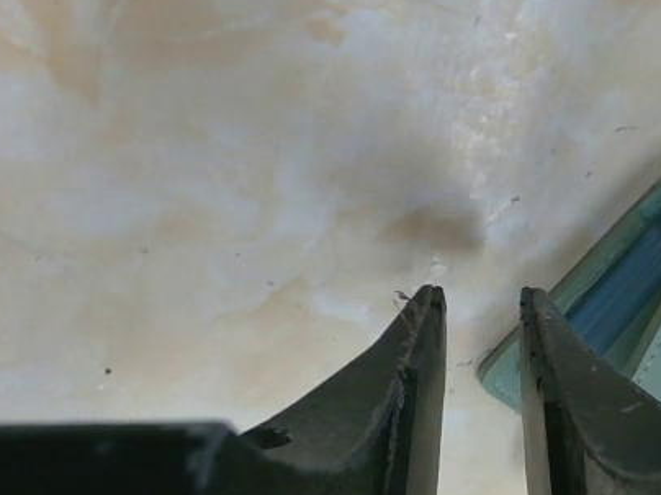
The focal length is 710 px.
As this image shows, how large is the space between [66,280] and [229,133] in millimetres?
44

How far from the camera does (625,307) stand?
0.157 meters

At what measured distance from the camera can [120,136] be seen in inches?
5.55

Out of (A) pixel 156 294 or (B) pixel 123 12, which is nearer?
(B) pixel 123 12

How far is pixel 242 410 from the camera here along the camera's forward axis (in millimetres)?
172

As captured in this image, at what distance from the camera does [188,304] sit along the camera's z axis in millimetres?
158

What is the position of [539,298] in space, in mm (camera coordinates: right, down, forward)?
(43, 11, 141)

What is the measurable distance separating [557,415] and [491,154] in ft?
0.226

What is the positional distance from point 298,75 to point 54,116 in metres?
0.044

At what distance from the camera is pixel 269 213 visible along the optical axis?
15.1 centimetres

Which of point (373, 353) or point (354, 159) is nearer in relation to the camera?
point (373, 353)

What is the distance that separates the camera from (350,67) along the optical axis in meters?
0.139

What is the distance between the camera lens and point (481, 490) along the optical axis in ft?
0.639

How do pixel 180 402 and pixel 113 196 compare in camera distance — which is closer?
pixel 113 196

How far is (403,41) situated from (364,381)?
0.233 feet

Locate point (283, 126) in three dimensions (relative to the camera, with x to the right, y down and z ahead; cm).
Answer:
(-0.9, -2.4, 14.3)

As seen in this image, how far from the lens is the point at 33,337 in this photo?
0.515ft

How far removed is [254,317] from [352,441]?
0.085 meters

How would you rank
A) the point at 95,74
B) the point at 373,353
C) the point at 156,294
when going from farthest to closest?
the point at 156,294 > the point at 95,74 > the point at 373,353

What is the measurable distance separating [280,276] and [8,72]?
0.204 ft

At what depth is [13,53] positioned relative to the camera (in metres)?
0.133

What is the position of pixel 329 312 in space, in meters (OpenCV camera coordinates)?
(0.001, 0.015, 0.163)

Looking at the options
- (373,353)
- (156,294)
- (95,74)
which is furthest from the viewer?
(156,294)
